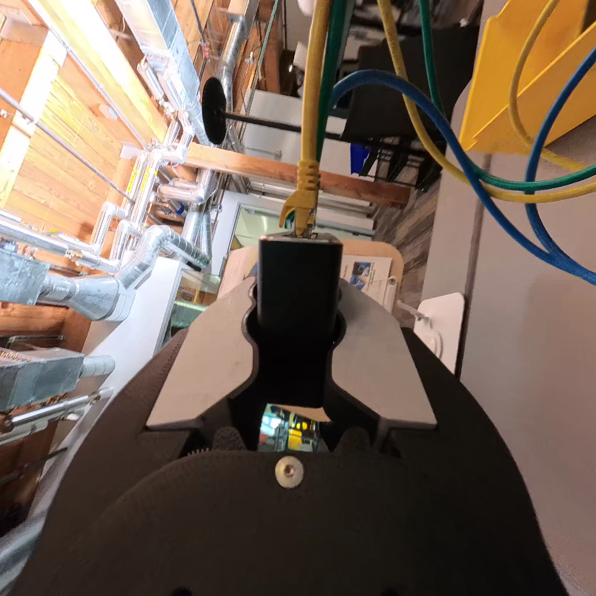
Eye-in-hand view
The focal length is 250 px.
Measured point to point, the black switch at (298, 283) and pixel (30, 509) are 4.09 m apart.
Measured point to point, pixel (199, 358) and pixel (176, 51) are 3.36 m apart.
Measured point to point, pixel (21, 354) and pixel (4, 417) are 0.42 m apart.
